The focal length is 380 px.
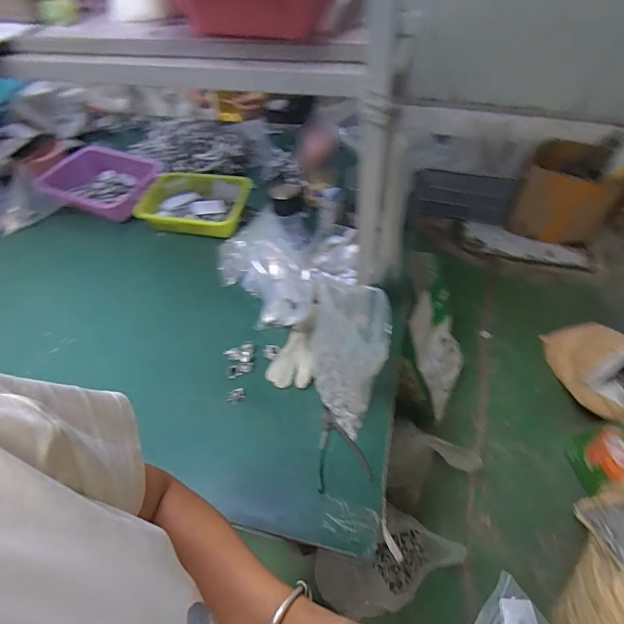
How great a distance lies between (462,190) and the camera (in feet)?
5.955

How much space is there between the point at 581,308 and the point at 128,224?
5.813ft

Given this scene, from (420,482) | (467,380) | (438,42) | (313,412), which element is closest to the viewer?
(313,412)

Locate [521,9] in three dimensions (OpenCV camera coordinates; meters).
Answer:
(0.684, -0.987, 1.252)

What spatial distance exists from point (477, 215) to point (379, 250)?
4.835ft

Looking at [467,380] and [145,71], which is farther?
[467,380]

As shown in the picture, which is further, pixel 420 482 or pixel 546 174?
pixel 546 174

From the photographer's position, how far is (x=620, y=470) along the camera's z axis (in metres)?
1.105

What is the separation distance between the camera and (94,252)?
103.5 centimetres

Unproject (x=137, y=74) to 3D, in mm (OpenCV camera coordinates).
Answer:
(-253, -344, 555)

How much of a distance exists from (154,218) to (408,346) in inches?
29.32

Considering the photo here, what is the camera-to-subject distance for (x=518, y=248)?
72.11 inches

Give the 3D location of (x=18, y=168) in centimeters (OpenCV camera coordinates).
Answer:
(-77.9, -38.1, 101.6)

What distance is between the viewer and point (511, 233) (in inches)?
74.59

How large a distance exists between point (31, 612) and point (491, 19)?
5.475ft

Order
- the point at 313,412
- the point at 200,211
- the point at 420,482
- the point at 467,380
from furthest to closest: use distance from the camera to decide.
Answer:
the point at 467,380
the point at 420,482
the point at 200,211
the point at 313,412

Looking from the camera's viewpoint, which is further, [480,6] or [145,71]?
[480,6]

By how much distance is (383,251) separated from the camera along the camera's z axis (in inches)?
26.32

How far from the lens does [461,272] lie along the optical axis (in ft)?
5.602

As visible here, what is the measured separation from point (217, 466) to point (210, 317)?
34.8 centimetres

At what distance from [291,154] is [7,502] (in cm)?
107.9

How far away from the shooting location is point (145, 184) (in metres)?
1.092

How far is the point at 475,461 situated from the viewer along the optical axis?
3.356 feet
